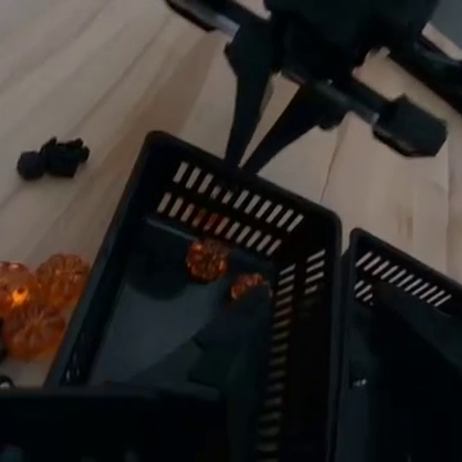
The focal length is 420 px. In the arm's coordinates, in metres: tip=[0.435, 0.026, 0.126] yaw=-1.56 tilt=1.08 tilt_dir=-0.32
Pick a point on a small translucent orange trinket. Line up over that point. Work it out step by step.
Small translucent orange trinket: at (3, 288)
Going straight down, the gripper lands at: (174, 412)
Offset right in the image ≈ -0.086 m
Offset up in the image ≈ 0.036 m
Image right, in the arm's axes = (cos(yaw), sin(yaw)) = (cos(-1.56), sin(-1.56)) = (0.011, -1.000)
Image up, in the arm's axes = (-sin(yaw), cos(yaw)) = (1.000, 0.011)
Move = offset right * image right + offset up * image up = -0.086 * (0.011, -1.000) + 0.036 * (1.000, 0.011) = (0.035, 0.086) m
New position = tip + move = (0.435, 0.026) + (0.035, 0.086) = (0.470, 0.112) m
Distance to move = sqrt(0.035^2 + 0.086^2) = 0.093 m
Already lined up (within 0.02 m)? 0.093 >= 0.02, so no
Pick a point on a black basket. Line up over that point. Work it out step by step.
Black basket: at (191, 199)
Going straight down, the gripper lands at: (174, 412)
Offset right in the image ≈ -0.018 m (as if seen from straight overhead; perspective puts the point's pixel right of the landing spot)
Offset up in the image ≈ 0.102 m
Image right, in the arm's axes = (cos(yaw), sin(yaw)) = (cos(-1.56), sin(-1.56)) = (0.011, -1.000)
Image up, in the arm's axes = (-sin(yaw), cos(yaw)) = (1.000, 0.011)
Move = offset right * image right + offset up * image up = -0.018 * (0.011, -1.000) + 0.102 * (1.000, 0.011) = (0.102, 0.019) m
New position = tip + move = (0.435, 0.026) + (0.102, 0.019) = (0.537, 0.045) m
Distance to move = sqrt(0.102^2 + 0.019^2) = 0.104 m
Already lined up (within 0.02 m)? 0.104 >= 0.02, so no
